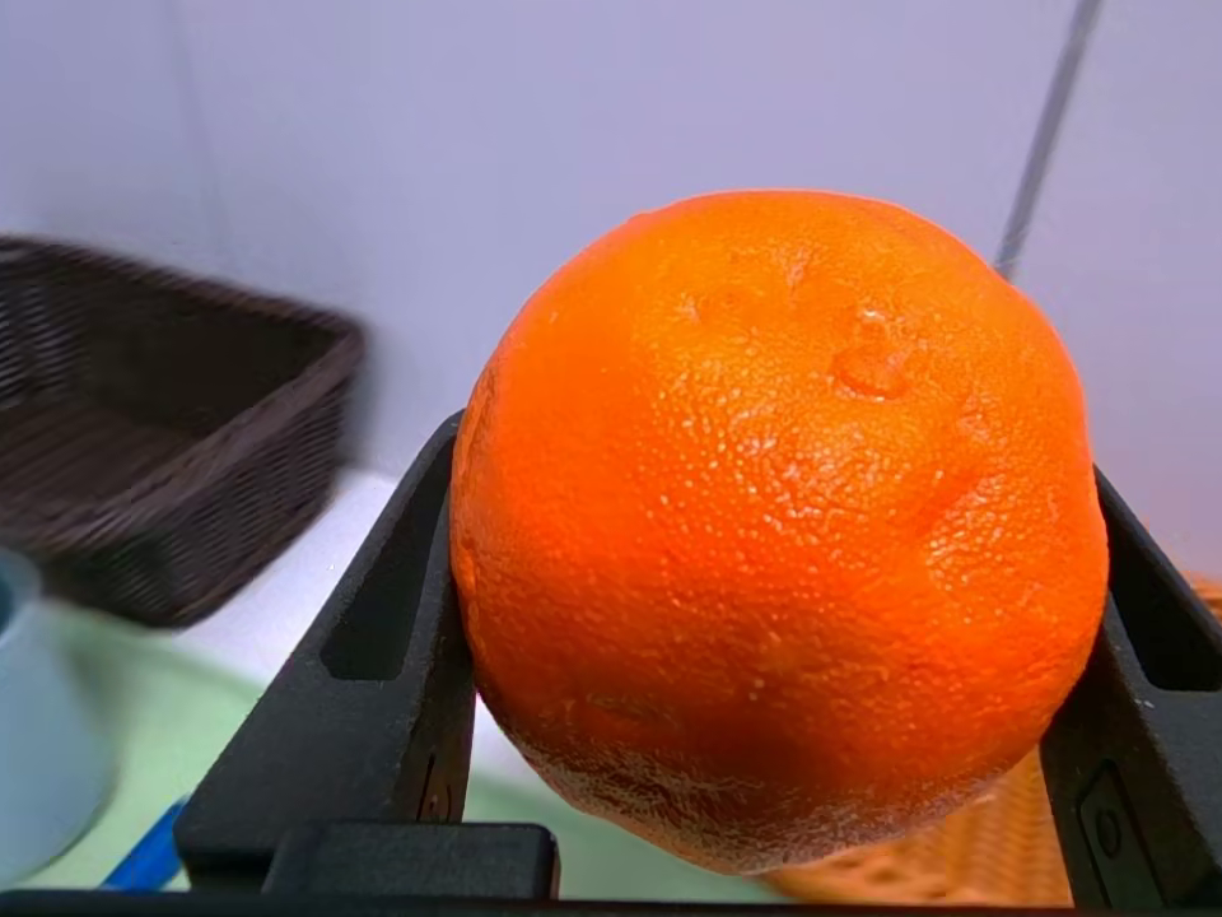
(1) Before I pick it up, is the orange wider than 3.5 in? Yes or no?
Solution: no
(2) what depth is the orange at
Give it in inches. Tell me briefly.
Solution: Seen from the camera, the orange lies at a depth of 2.7 in.
